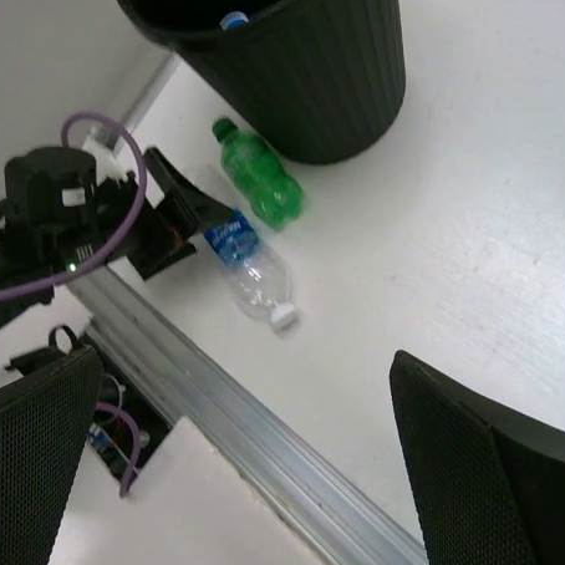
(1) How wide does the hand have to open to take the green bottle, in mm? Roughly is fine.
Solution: 58
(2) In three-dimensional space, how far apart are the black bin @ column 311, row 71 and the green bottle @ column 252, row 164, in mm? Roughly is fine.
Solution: 170
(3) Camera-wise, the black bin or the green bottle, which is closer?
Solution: black bin
